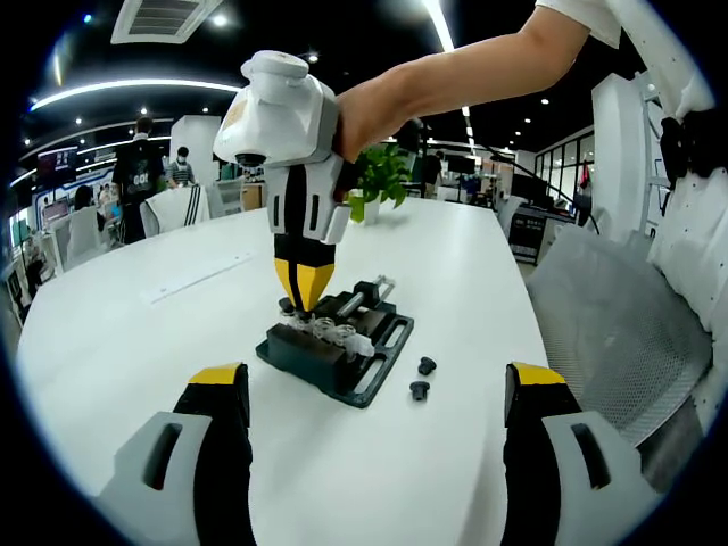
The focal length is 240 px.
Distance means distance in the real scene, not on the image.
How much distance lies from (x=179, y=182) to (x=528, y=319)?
4497mm

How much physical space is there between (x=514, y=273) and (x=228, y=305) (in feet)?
1.901

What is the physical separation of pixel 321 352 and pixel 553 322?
1.084 feet

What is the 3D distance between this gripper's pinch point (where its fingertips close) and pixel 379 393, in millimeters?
107

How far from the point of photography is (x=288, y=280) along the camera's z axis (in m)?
0.211

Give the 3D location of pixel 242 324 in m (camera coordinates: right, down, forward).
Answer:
(-0.173, 0.080, 0.282)

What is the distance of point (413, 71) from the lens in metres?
0.137

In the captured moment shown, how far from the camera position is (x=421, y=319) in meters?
0.322

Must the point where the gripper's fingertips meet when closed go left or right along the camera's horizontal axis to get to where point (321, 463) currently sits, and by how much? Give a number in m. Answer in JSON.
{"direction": "left", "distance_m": 0.041}

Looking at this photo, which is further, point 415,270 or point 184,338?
point 415,270

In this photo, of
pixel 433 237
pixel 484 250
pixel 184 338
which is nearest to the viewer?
pixel 184 338

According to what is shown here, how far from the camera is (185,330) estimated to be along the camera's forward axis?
24.9 centimetres

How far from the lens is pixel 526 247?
2586 mm

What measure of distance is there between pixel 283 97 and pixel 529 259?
3.252 meters

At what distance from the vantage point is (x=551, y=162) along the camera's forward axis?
4626 millimetres

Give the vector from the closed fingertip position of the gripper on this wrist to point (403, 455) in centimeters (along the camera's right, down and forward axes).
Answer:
(2.0, 8.7, 2.6)

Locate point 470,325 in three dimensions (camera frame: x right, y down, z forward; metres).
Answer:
(0.135, 0.084, 0.307)

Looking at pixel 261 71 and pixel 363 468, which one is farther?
pixel 363 468

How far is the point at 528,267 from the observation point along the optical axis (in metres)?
2.534

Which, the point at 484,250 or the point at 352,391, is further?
the point at 484,250

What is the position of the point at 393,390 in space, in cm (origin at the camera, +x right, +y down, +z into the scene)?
(2.0, 11.9, 20.7)

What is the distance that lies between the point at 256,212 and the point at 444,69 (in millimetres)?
1142

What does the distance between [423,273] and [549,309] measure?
25.2cm

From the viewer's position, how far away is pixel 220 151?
12.7 cm

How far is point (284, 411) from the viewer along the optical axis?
173 millimetres

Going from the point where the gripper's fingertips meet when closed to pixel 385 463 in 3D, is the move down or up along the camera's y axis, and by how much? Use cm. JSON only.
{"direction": "down", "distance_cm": 8.9}

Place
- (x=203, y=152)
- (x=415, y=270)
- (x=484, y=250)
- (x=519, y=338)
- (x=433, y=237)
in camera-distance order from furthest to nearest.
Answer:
(x=203, y=152) > (x=433, y=237) > (x=484, y=250) > (x=415, y=270) > (x=519, y=338)
